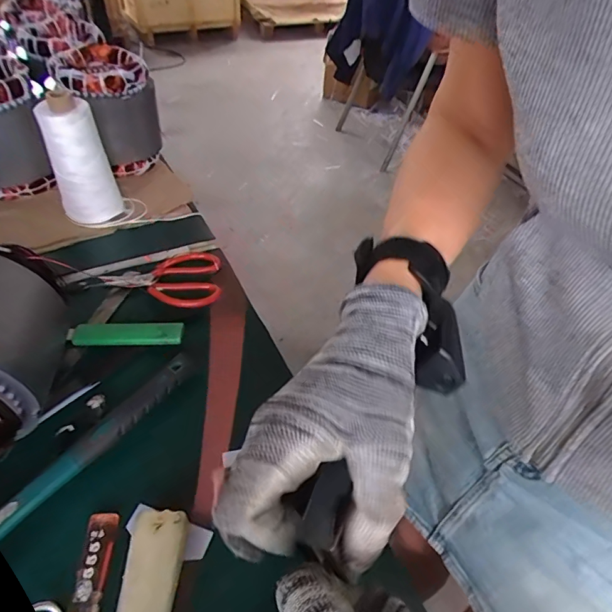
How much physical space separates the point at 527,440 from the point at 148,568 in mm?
292

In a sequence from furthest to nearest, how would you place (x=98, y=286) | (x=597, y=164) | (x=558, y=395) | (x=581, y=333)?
1. (x=98, y=286)
2. (x=558, y=395)
3. (x=581, y=333)
4. (x=597, y=164)

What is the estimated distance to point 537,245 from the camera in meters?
0.284

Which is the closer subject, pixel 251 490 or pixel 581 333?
pixel 251 490

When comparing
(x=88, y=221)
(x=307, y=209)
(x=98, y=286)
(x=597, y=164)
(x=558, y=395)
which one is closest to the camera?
(x=597, y=164)

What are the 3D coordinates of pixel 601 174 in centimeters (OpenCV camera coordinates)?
(11.6, -5.2, 17.0)

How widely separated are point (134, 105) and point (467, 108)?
60.7 cm

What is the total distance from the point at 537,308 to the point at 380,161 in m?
2.279

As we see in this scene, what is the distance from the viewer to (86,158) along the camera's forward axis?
55.3 centimetres

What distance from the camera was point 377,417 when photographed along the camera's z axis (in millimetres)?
196

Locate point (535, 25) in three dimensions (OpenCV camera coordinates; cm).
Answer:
(9.4, -11.5, 17.7)

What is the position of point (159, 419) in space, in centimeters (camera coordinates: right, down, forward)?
(-14.3, 11.0, 42.2)

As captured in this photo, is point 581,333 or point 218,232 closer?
point 581,333

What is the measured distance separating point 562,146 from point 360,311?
0.117 m

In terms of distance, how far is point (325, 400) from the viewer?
0.197m

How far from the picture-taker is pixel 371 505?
0.596 ft

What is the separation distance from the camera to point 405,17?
5.653 ft

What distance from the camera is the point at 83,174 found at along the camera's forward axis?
56.3 cm

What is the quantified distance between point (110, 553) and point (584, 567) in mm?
366

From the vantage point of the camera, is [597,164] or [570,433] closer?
[597,164]

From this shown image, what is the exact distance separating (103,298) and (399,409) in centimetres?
44.3

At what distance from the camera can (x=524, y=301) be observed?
29.4 centimetres

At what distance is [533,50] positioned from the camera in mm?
181
